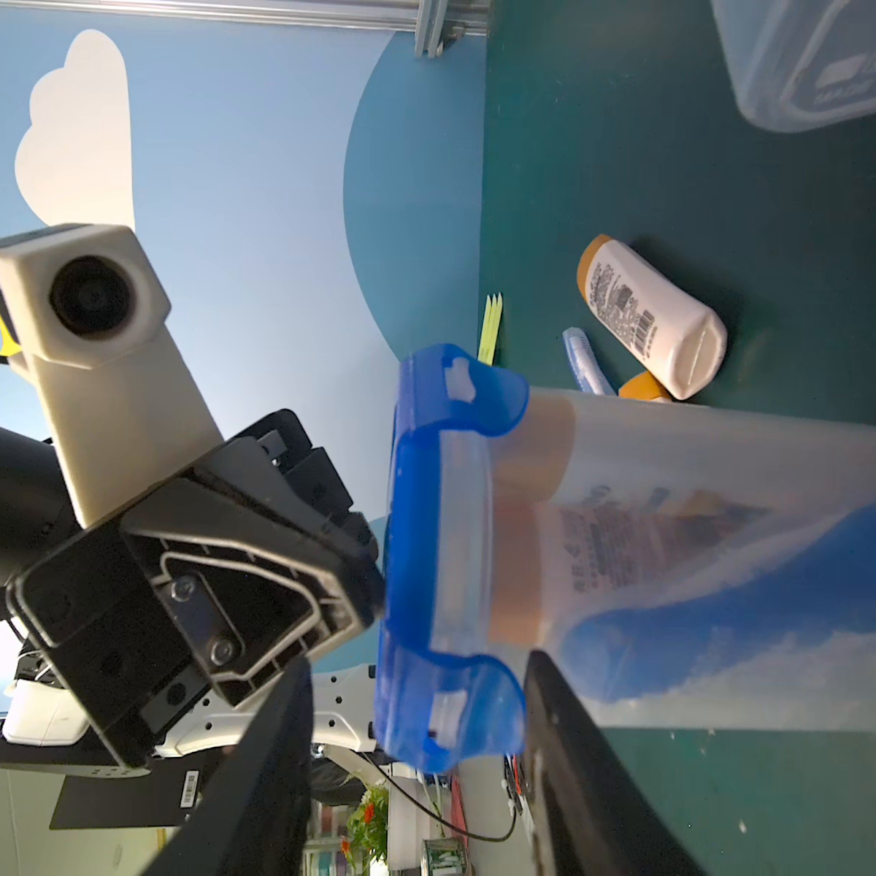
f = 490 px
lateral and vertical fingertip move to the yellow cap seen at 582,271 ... right 105 mm, up 24 mm
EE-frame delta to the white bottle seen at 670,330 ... right 111 mm, up 22 mm, forward 141 mm
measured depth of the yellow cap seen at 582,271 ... 300 mm
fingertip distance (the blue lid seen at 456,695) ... 9 mm
